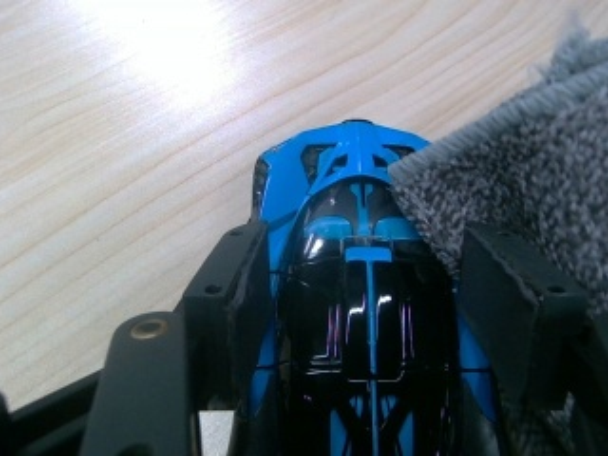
Could you estimate how far pixel (x=567, y=158) is from the camera (centimeters)? Digits only. Answer: 9.5
From the camera's point of view, is pixel (x=550, y=266) or the cloth at (x=589, y=179) farther away? Answer: cloth at (x=589, y=179)
What's the distance from my viewpoint to pixel (x=371, y=97) (centimeters)? Digits only. Answer: 17.5
Tell me how far into the scene pixel (x=496, y=426) sits, measured from the camera. Use centimeters. Digits only. Answer: 7.7
Is pixel (x=37, y=308) nearer the camera than pixel (x=88, y=69), or is it the reverse? Answer: pixel (x=37, y=308)
Estimate the camera's range to pixel (x=555, y=346). Use centimeters. Digits only. Answer: 6.5
